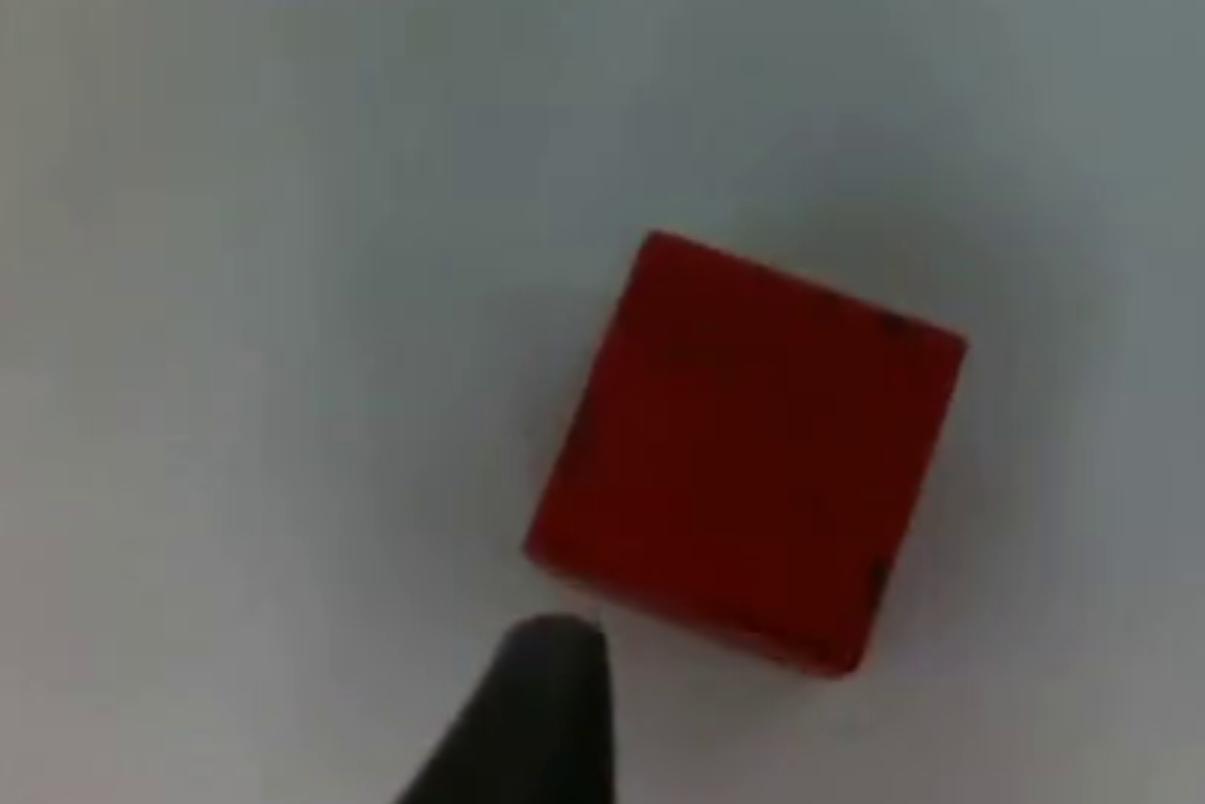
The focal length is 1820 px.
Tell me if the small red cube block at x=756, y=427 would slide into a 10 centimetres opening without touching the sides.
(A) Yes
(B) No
(A) Yes

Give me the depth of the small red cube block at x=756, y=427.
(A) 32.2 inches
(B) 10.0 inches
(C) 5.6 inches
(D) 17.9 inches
(B) 10.0 inches

